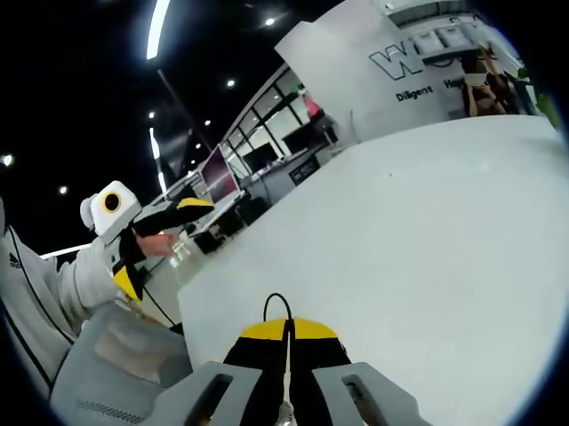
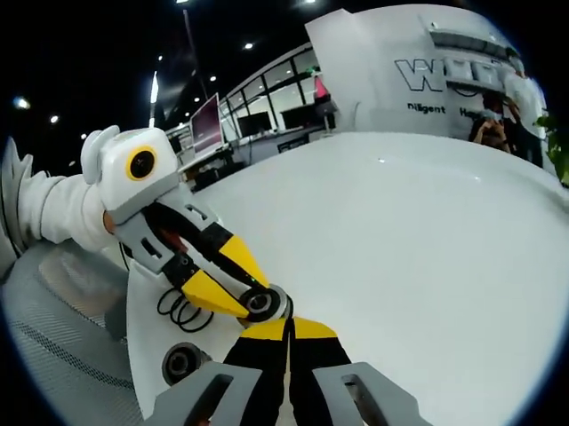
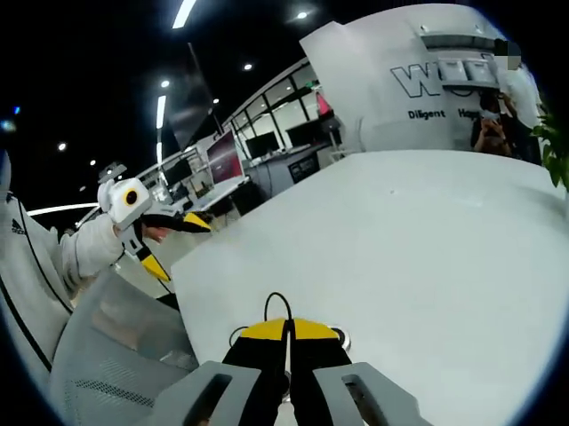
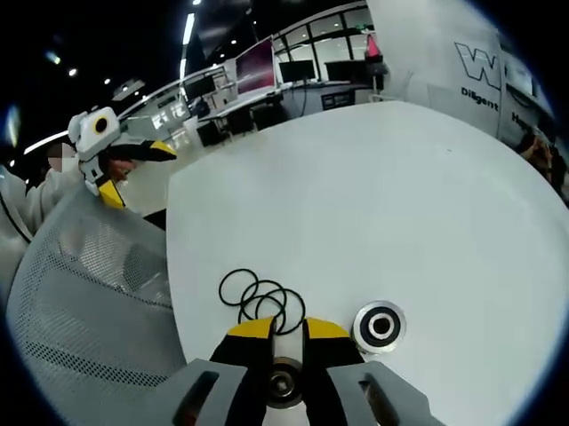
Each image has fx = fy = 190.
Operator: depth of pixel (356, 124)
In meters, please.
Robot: 0.455 m from the camera.
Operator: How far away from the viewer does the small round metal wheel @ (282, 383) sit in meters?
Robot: It's roughly 0.093 m from the lens.
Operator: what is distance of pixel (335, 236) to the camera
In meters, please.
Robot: Roughly 0.198 m.
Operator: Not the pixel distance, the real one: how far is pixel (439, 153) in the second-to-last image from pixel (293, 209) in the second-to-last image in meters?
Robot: About 0.756 m, straight-line.
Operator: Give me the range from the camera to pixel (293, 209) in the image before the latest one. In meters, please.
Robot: About 0.592 m from the camera.
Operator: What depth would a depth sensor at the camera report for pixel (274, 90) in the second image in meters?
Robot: 3.213 m.
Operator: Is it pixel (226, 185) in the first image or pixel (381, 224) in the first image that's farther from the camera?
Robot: Probably pixel (226, 185) in the first image.
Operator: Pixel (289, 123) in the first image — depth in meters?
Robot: It's 3.371 m away.
